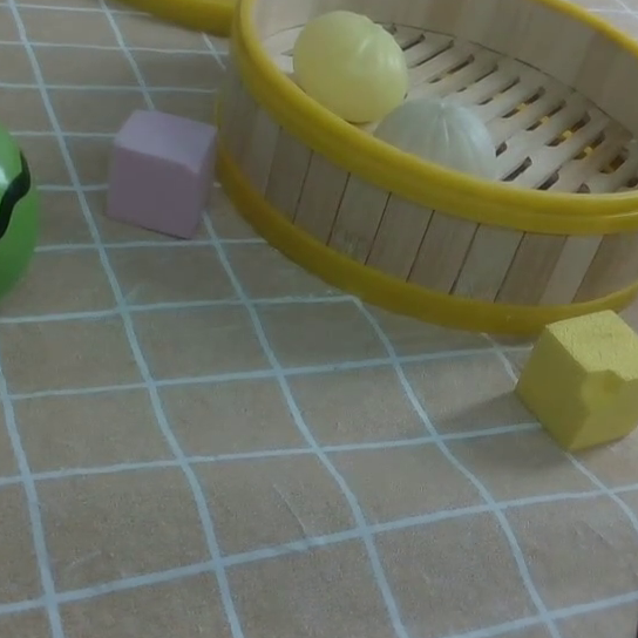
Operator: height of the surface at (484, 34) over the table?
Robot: 0.040 meters
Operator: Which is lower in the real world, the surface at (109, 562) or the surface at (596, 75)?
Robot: the surface at (109, 562)
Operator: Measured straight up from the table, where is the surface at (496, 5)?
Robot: 0.056 meters
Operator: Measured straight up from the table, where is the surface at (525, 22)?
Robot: 0.054 meters
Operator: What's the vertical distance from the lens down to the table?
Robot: 0.260 meters
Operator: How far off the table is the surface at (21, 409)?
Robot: 0.000 meters
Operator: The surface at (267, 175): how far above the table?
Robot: 0.027 meters
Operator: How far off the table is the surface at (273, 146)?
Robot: 0.041 meters
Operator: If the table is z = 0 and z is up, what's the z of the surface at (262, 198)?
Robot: 0.016 meters
